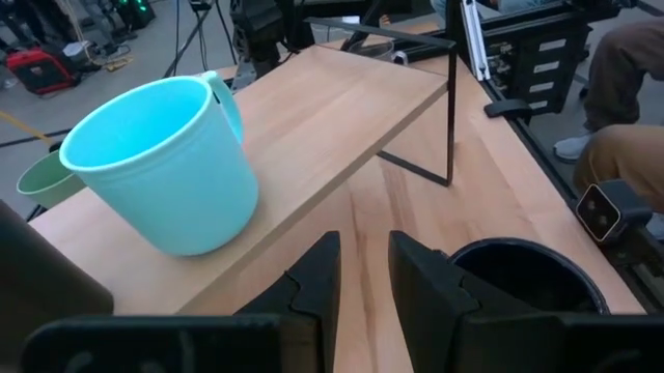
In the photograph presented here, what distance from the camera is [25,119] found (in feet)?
10.690

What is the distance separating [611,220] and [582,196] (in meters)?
0.076

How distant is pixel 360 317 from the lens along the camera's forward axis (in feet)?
1.062

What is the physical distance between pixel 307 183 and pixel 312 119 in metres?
0.085

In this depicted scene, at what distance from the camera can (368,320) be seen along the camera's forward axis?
1.051 ft

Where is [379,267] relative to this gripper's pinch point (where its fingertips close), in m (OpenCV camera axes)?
(0.037, 0.064, 0.248)

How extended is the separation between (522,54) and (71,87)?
4.459 m

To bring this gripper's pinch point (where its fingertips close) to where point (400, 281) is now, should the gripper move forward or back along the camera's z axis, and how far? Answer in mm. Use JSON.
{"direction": "back", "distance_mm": 19}

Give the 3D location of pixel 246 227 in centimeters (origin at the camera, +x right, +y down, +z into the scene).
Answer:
(-6.2, 2.6, 23.6)

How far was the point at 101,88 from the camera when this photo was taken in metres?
3.402

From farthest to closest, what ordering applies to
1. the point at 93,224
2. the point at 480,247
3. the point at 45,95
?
the point at 45,95 → the point at 93,224 → the point at 480,247

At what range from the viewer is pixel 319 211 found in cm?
42.9

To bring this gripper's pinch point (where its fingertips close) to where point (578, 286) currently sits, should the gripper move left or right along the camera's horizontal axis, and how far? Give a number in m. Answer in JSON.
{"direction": "right", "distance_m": 0.152}

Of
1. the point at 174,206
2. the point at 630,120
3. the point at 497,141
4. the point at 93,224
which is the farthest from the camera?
the point at 630,120

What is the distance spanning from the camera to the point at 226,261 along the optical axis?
219 mm

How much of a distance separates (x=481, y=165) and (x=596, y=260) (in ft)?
0.529

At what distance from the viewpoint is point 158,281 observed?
219 millimetres

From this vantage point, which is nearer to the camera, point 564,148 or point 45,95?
point 564,148

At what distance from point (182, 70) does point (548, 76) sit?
331.3 centimetres

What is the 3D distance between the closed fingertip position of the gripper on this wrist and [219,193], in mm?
118

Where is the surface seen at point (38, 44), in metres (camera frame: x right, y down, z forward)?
(-3.144, -1.554, 3.534)

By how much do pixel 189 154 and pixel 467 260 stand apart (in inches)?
8.18

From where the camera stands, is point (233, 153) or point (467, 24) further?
point (467, 24)

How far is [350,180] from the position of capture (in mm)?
458

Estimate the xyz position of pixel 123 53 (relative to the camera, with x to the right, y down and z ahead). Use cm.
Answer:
(-255.4, -165.9, 402.8)

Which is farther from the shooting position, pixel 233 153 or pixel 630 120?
pixel 630 120

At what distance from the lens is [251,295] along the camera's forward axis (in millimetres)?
365
